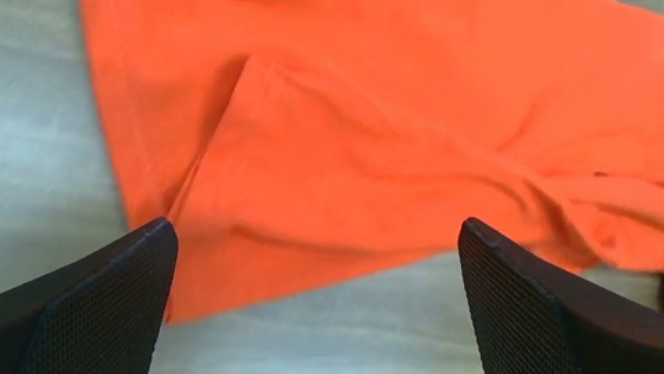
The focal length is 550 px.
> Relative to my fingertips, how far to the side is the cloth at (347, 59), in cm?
About 1.2 centimetres right, I think.
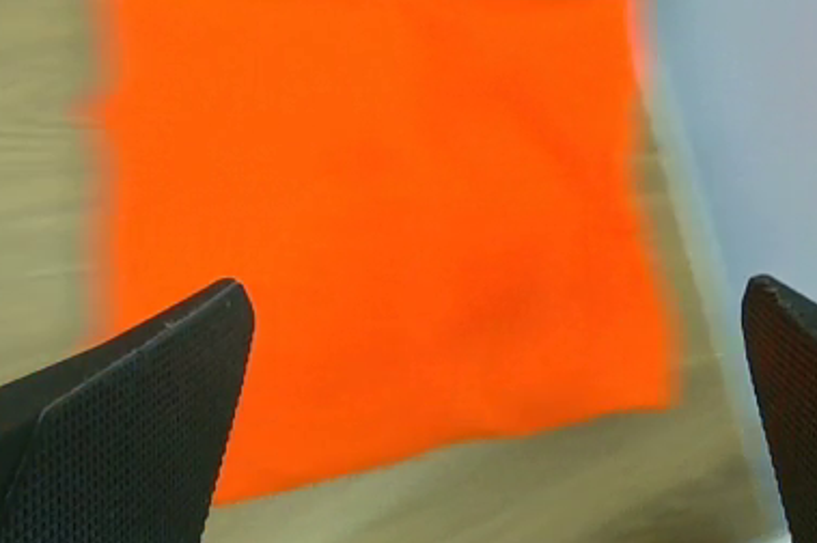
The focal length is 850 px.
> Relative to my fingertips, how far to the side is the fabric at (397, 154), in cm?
About 4.8 centimetres left, I think.
